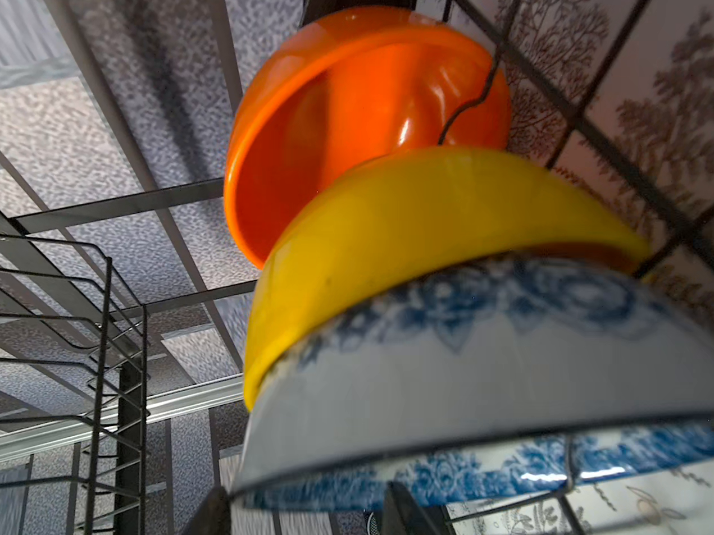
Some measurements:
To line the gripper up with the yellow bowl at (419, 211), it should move two centimetres right and seven centimetres up.
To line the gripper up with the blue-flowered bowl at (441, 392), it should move two centimetres right and five centimetres up.
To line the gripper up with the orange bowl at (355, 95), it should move two centimetres right and nine centimetres up.
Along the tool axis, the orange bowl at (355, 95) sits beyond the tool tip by eleven centimetres.
